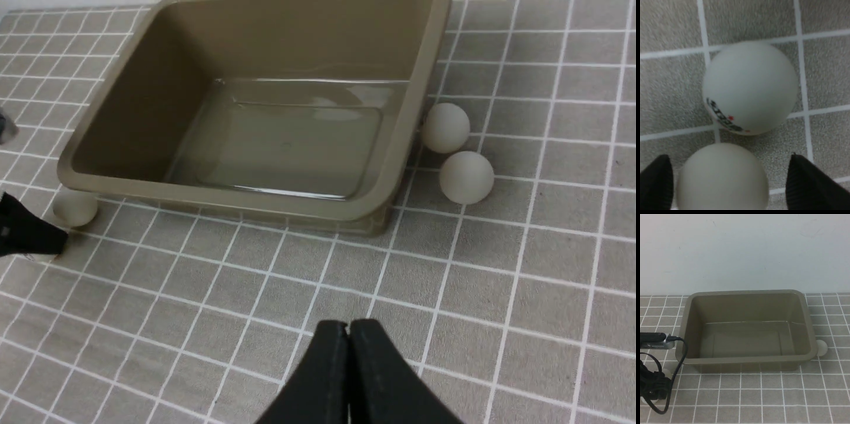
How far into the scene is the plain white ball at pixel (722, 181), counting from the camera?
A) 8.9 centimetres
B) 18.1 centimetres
A
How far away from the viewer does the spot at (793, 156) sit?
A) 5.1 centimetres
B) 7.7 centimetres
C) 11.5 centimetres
C
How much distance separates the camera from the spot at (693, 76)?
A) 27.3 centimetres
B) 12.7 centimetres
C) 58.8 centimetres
B
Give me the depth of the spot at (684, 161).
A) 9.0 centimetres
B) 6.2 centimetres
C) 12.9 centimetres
C
